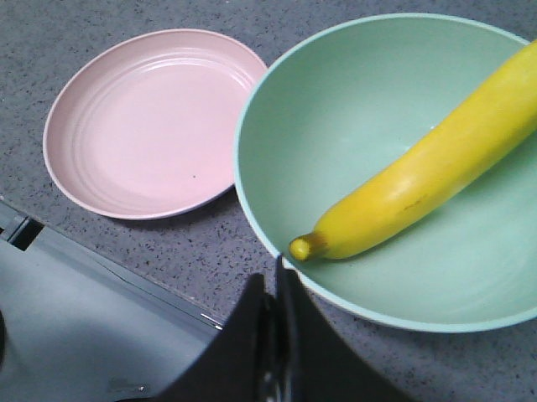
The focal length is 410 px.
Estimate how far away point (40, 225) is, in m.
0.34
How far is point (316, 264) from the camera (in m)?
0.26
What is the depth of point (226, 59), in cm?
38.3
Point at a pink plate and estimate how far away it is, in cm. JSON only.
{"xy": [138, 136], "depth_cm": 36.5}
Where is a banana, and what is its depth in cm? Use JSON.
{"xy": [495, 119], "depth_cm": 23.0}
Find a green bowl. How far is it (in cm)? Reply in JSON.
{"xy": [353, 95], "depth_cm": 30.2}
